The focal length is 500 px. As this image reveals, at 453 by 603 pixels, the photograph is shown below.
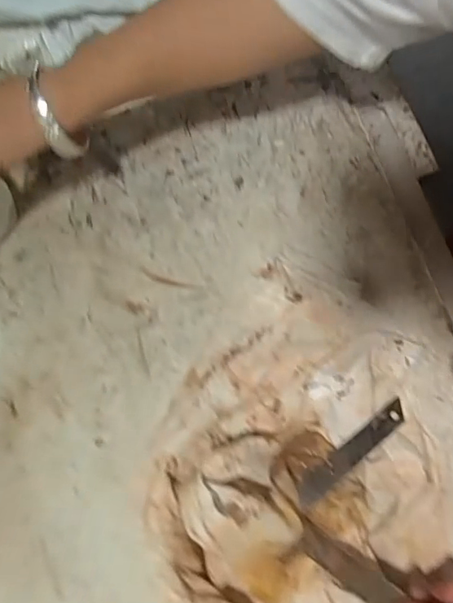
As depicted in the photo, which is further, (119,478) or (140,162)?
(140,162)

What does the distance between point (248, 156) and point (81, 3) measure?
0.175 meters

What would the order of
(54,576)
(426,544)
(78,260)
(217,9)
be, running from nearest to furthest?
(217,9) < (426,544) < (54,576) < (78,260)

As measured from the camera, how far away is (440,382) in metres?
0.373

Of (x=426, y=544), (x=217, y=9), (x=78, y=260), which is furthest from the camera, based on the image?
(x=78, y=260)

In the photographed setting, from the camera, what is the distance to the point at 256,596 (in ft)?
1.216

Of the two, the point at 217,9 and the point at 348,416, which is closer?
the point at 217,9

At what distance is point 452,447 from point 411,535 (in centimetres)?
6.6

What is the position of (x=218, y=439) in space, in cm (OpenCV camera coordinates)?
(-0.2, 9.9, 39.1)

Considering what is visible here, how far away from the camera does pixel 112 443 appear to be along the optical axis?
41.4 centimetres

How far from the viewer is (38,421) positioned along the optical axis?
16.88 inches

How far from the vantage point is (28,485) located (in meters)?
0.422

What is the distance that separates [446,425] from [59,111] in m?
0.350

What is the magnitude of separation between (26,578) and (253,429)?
189 millimetres

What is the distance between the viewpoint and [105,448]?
0.414 m

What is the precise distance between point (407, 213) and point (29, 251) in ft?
1.077

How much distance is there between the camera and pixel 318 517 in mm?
361

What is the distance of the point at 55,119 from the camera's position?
341mm

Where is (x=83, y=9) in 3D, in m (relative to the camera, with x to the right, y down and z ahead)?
(-0.109, -0.227, 0.382)

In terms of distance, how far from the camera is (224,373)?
1.206ft

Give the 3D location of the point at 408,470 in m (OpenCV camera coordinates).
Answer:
(0.130, 0.117, 0.355)

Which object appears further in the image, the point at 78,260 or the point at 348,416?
the point at 78,260

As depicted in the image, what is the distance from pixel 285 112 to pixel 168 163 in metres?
0.116
